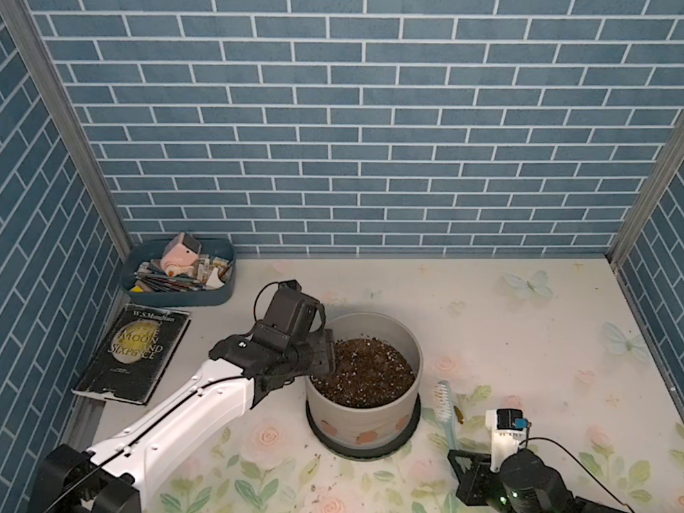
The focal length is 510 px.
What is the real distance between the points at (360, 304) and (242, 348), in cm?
54.2
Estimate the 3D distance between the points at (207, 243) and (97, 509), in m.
0.842
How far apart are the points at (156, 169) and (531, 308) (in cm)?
87.7
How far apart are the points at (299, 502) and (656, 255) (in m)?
0.920
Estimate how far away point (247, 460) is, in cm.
91.6
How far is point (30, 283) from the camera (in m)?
0.891
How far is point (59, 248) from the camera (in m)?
0.975
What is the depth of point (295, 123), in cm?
99.8
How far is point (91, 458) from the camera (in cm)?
45.0
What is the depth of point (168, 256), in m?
1.142
